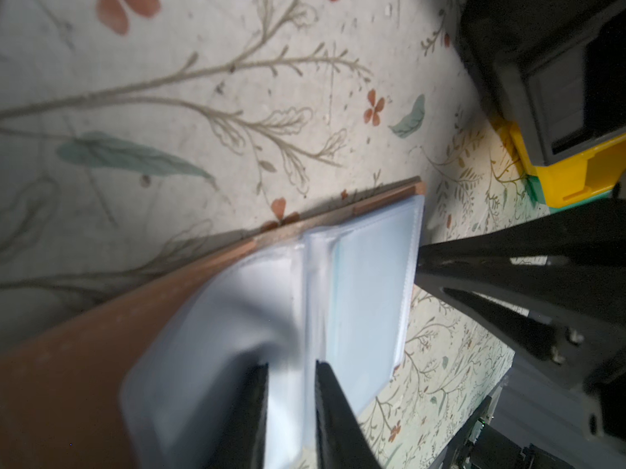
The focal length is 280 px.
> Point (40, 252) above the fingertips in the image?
yes
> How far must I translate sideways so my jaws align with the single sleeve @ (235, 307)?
0.6 inches to the left
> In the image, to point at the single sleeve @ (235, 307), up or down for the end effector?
up
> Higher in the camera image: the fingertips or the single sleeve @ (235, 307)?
the single sleeve @ (235, 307)
